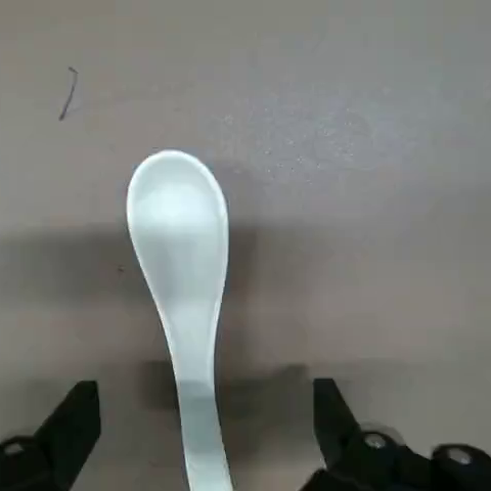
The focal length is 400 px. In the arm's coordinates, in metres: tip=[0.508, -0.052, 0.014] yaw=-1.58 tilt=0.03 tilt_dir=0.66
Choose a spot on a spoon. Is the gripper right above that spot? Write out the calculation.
Spoon: at (176, 212)
Where the gripper would land: (209, 385)
Error right in the picture ≈ -0.011 m
Error up in the picture ≈ 0.068 m
Picture right, in the arm's axes = (cos(yaw), sin(yaw)) = (cos(-1.58), sin(-1.58)) = (-0.009, -1.000)
Picture up, in the arm's axes = (-sin(yaw), cos(yaw)) = (1.000, -0.009)
Move = error right × picture right + error up × picture up = -0.011 × (-0.009, -1.000) + 0.068 × (1.000, -0.009) = (0.068, 0.010) m
New position = tip + move = (0.508, -0.052) + (0.068, 0.010) = (0.576, -0.042) m
Distance to move = √(0.068² + 0.010²) = 0.069 m
Lined up (within 0.02 m)? 0.069 ≥ 0.02, so no
